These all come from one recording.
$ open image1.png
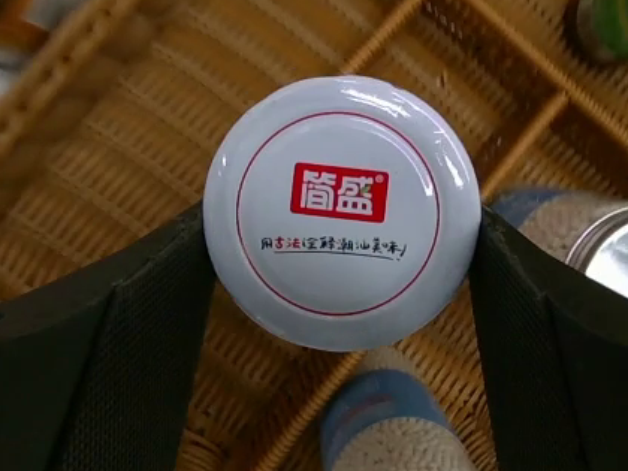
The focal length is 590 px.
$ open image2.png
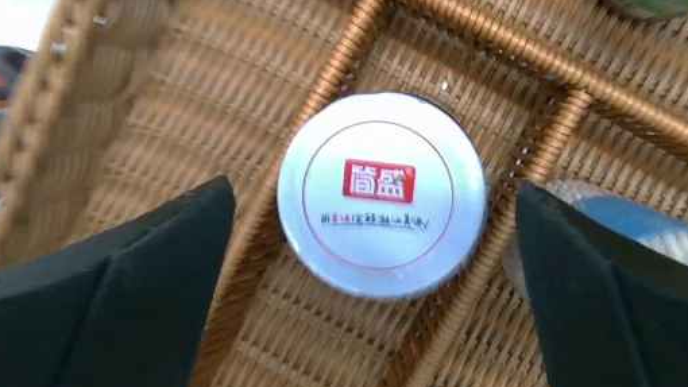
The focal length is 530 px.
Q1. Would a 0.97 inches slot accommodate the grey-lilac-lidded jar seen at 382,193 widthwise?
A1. No

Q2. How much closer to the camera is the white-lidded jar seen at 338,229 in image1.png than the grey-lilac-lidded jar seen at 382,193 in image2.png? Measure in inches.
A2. 1.0 inches

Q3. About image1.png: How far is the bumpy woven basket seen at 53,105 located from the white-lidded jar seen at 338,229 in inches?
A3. 7.6 inches

